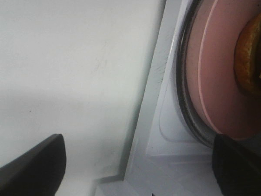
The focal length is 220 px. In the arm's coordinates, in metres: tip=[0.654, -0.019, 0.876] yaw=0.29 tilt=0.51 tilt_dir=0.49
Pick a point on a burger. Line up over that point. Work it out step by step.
Burger: at (256, 58)
Spot straight below the gripper: (75, 92)
Gap right in the image ≈ 0.202 m
Gap up in the image ≈ 0.035 m
Image right, in the arm's axes = (cos(yaw), sin(yaw)) = (cos(0.29), sin(0.29)) = (0.958, 0.286)
Image up, in the arm's axes = (-sin(yaw), cos(yaw)) = (-0.286, 0.958)
Move = gap right · image right + gap up · image up = 0.202 · (0.958, 0.286) + 0.035 · (-0.286, 0.958) = (0.184, 0.091) m
Goal = tip + move = (0.654, -0.019) + (0.184, 0.091) = (0.838, 0.072) m
Length of the move = √(0.184² + 0.091²) = 0.205 m
Already lined up (within 0.02 m)? 0.205 ≥ 0.02, so no
